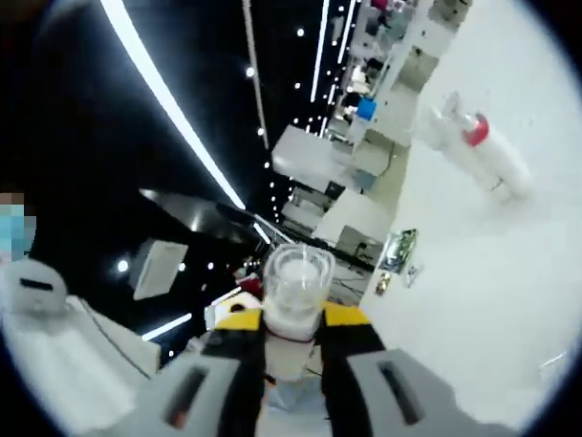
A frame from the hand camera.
<question>Need to know the nearer one: pixel (222, 118) or pixel (390, 101). Reply in plain English.</question>
<answer>Pretty sure it's pixel (390, 101).</answer>
<question>Need to know the nearer one: pixel (330, 89) or pixel (269, 55). Reply in plain English.</question>
<answer>Pretty sure it's pixel (269, 55).</answer>
<question>Need to know the nearer one: pixel (160, 120) or pixel (258, 99). Reply in plain English.</question>
<answer>Pretty sure it's pixel (160, 120).</answer>
<question>Estimate how far pixel (149, 147) lies from pixel (330, 89) in the physical scene. No need to be exact. Reply in plain English.</question>
<answer>Approximately 5.7 metres.</answer>
<question>How far is pixel (269, 55) from pixel (390, 101)? No need to be exact. Reply in plain English.</question>
<answer>I'd say 2.2 metres.</answer>
<question>Report the depth value at pixel (149, 147). No need to be exact. Reply in plain English.</question>
<answer>The depth is 1.8 metres.</answer>
<question>Estimate the true distance between pixel (222, 118) and pixel (160, 120). No need to be exact. Reply in plain English.</question>
<answer>1.2 metres or so.</answer>
